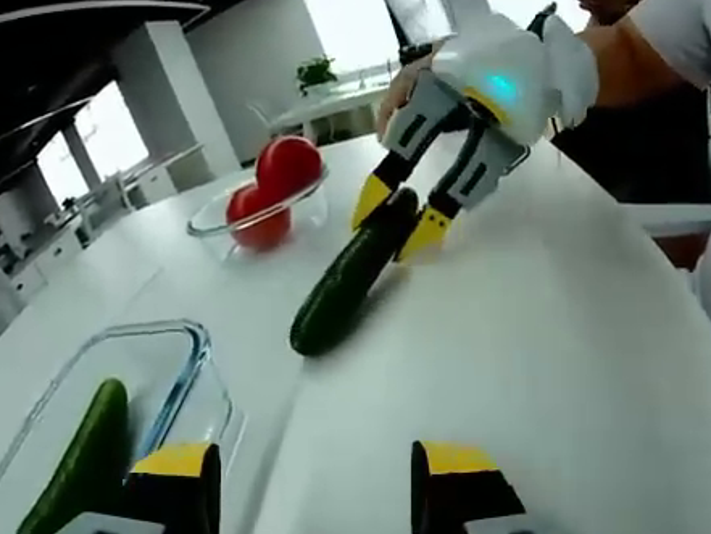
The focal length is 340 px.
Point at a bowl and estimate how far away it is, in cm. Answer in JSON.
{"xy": [208, 231], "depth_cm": 30.1}
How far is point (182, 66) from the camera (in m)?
3.311
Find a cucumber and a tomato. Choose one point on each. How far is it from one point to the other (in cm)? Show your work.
Cucumber: pixel (326, 317), depth: about 21.1 cm
Tomato: pixel (291, 160), depth: about 31.3 cm
Offset across the image: about 13.9 cm
Depth offset = 31.3 - 21.1 = 10.2 cm
Distance = sqrt(offset across the image^2 + depth offset^2) = sqrt(13.9^2 + 10.2^2) = 17.2 cm
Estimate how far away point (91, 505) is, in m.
0.134
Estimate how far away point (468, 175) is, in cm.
20.9
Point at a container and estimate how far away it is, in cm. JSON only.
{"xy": [162, 360], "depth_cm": 27.1}
